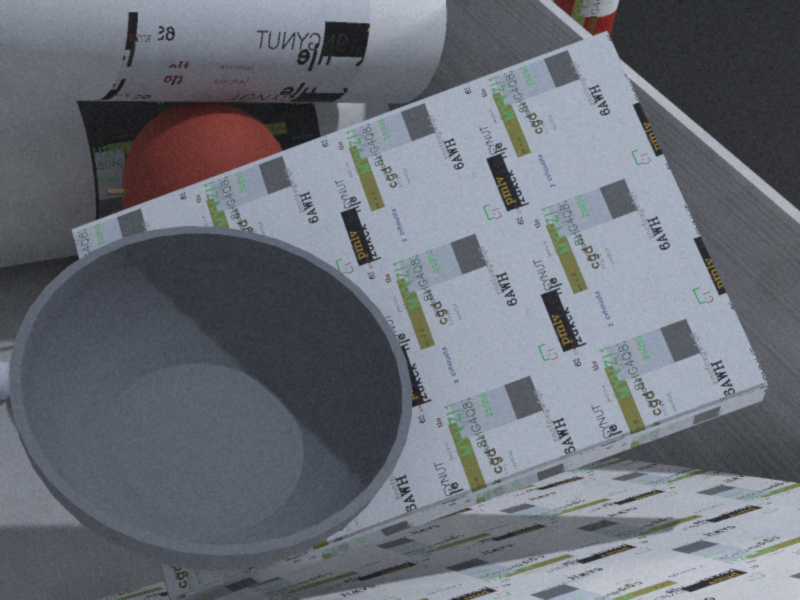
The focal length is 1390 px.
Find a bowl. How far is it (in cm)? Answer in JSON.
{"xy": [209, 396], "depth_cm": 43.1}
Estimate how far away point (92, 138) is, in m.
0.63
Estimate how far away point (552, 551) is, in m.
0.43
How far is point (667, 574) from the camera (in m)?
0.39
